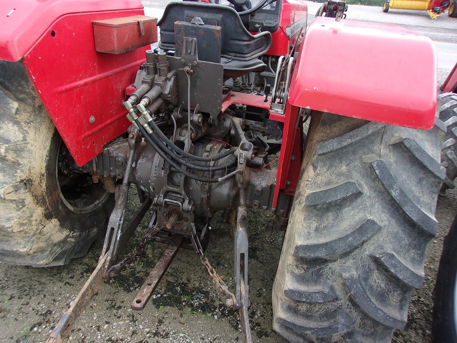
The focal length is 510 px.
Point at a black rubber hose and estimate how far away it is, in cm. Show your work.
Pixel: (187, 162)
Edge pixels: (149, 135), (231, 167)
Size in the image = √((231 − 149)² + (167 − 135)²) = 88 px
True size ≈ 37.1 cm
Distance = focal length × true size ÷ size in the image = 510 × 37.1 ÷ 88 = 215.0 cm
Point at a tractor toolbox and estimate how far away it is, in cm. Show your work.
Pixel: (124, 34)
Edge pixels: (94, 38), (156, 28)
Size in the image = √((156 − 94)² + (38 − 28)²) = 63 px
True size ≈ 26.0 cm
Distance = focal length × true size ÷ size in the image = 510 × 26.0 ÷ 63 = 210.5 cm
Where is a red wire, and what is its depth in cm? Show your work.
Pixel: (219, 141)
Edge pixels: (203, 137), (232, 146)
Size in the image = √((232 − 203)² + (146 − 137)²) = 30 px
True size ≈ 14.3 cm
Distance = focal length × true size ÷ size in the image = 510 × 14.3 ÷ 30 = 243.1 cm
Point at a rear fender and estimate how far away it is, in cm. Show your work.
Pixel: (366, 73)
Edge pixels: (296, 58), (436, 87)
Size in the image = √((436 − 296)² + (87 − 58)²) = 143 px
True size ≈ 44.7 cm
Distance = focal length × true size ÷ size in the image = 510 × 44.7 ÷ 143 = 159.4 cm
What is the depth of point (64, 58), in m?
1.913
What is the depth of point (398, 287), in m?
1.732
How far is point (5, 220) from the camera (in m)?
1.967
